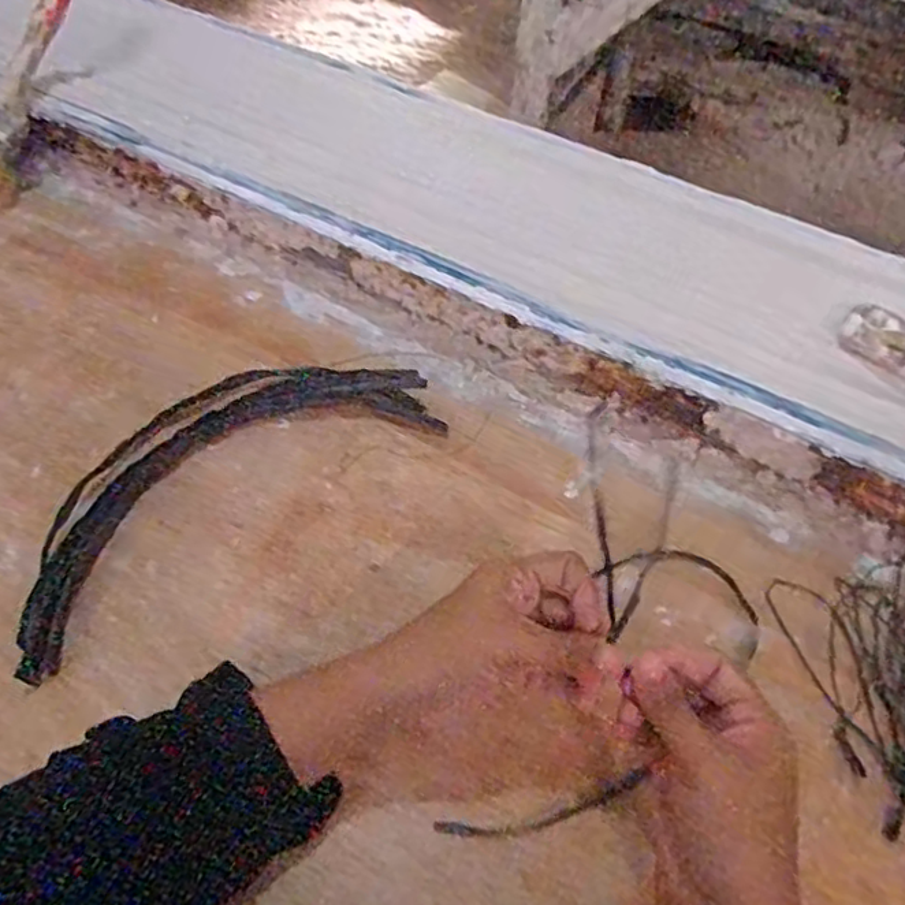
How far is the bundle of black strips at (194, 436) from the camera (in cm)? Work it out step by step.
Endpoints: (16, 636), (427, 381)
Actual span ≈ 31.3 cm
Span in the image = √((427 − 16)² + (636 − 381)²) = 484 px
Focal length ≈ 770 px
Depth = focal length × actual span / span in the image = 770 × 31.3 / 484 = 49.8 cm
